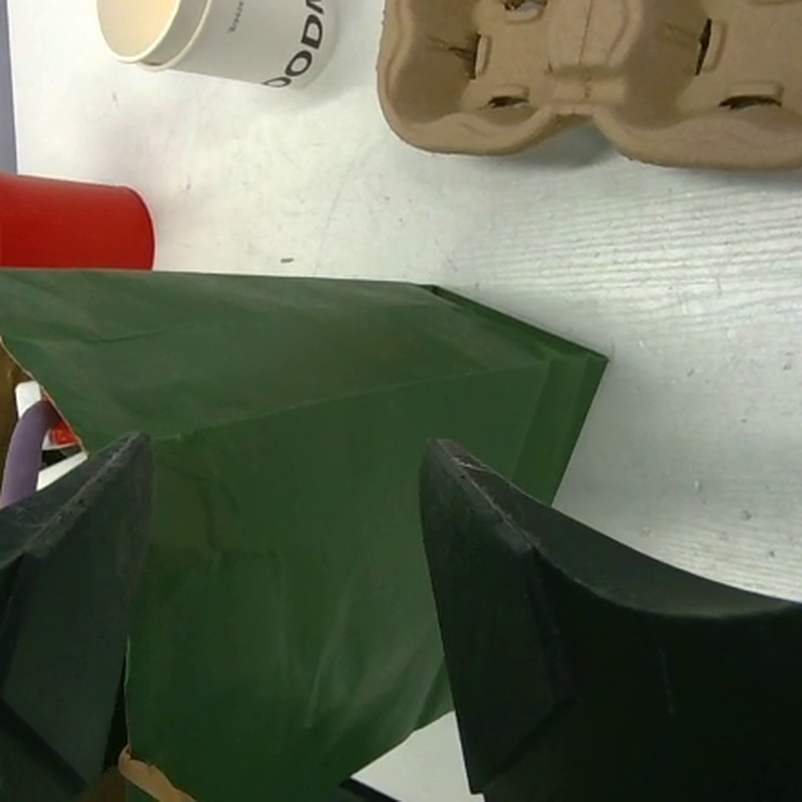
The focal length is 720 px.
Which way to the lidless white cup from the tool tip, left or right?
Left

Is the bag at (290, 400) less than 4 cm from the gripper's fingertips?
No

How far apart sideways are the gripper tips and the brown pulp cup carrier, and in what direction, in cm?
Right: 17.5 cm

